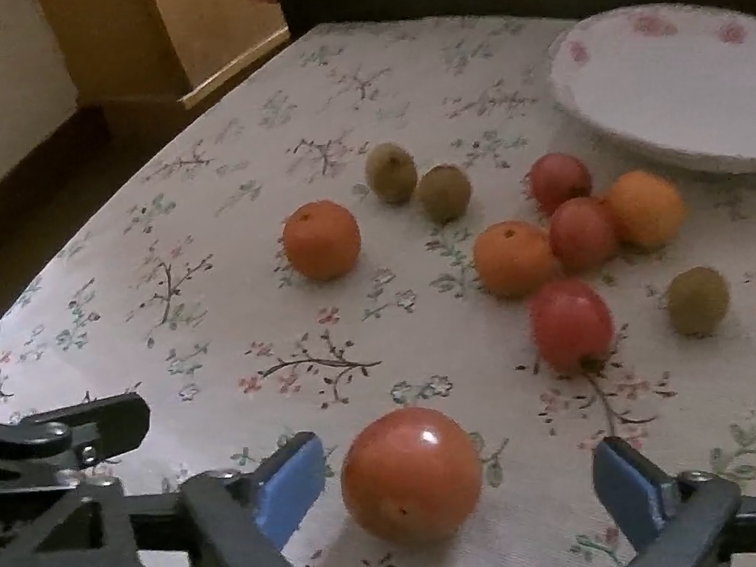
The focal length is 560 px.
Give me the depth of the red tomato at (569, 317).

7.4 inches

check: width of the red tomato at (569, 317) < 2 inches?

yes

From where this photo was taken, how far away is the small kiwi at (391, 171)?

10.5 inches

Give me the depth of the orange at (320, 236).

9.3 inches

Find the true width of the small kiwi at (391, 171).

1.0 inches

